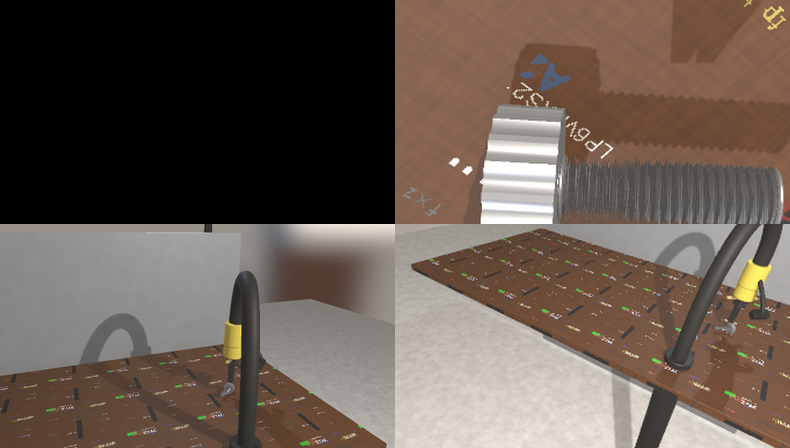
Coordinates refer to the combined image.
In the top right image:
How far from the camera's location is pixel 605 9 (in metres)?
0.151

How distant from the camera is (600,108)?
0.547 feet

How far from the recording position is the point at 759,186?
0.150m

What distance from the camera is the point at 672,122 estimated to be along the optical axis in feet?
0.552

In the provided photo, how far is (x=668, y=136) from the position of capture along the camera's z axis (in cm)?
17.1

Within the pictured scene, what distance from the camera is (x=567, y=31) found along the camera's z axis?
15.4cm

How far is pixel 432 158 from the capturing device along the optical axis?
17.9cm

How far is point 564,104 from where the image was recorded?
167mm

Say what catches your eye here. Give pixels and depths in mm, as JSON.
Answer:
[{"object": "bolt", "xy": [637, 190], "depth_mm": 152}]
